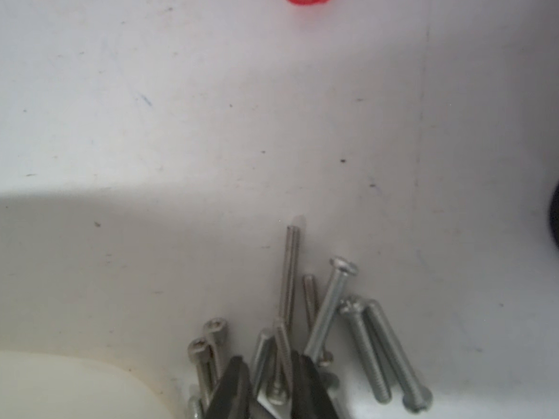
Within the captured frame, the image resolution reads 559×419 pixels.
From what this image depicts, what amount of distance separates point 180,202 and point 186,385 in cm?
6.3

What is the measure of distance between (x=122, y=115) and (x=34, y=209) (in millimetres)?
52

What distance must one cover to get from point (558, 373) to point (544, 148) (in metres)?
0.063

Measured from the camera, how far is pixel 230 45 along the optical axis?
0.347ft

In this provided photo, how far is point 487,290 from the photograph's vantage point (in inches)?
4.07

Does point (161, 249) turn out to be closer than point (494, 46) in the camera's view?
No

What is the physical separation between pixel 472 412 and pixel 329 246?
6.5 cm

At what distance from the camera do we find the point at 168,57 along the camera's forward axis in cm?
10.9

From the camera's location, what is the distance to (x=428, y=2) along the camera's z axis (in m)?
0.097

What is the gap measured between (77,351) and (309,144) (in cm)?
11.7

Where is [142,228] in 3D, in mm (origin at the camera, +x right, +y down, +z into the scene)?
(-51, 6, 116)

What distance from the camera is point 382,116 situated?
102 millimetres

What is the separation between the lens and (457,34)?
3.82 inches

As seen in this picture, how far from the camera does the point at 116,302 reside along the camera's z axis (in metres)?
0.121

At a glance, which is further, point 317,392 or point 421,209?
point 421,209

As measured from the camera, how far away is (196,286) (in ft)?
0.379

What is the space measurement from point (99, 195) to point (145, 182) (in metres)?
0.020

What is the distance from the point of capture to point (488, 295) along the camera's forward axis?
0.340ft

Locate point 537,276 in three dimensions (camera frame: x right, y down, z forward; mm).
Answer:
(76, 18, 101)

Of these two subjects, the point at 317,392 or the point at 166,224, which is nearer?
the point at 317,392

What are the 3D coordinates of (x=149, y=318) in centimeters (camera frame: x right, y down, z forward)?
(-4.9, 3.8, 11.9)
